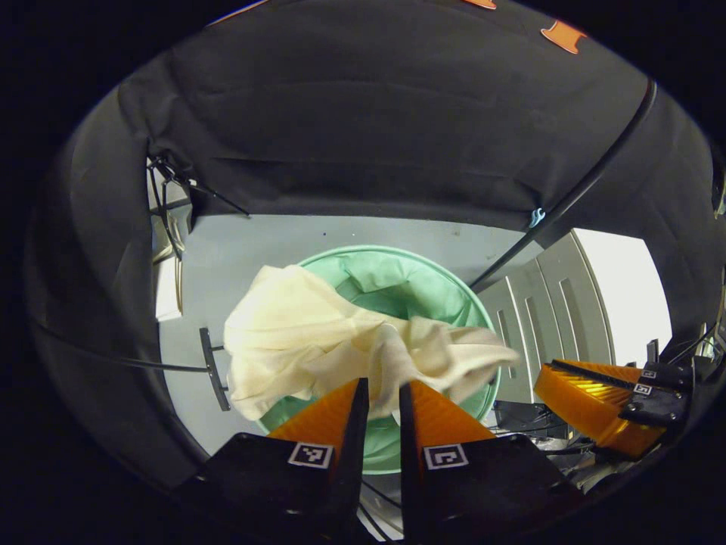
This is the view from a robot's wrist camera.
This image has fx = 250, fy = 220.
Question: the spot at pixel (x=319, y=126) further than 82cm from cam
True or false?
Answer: False.

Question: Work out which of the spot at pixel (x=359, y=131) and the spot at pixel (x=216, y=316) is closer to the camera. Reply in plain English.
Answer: The spot at pixel (x=359, y=131) is closer.

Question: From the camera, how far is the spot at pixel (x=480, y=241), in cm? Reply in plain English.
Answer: Approximately 104.5cm.

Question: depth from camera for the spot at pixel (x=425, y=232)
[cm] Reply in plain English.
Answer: It's about 102.5cm away.

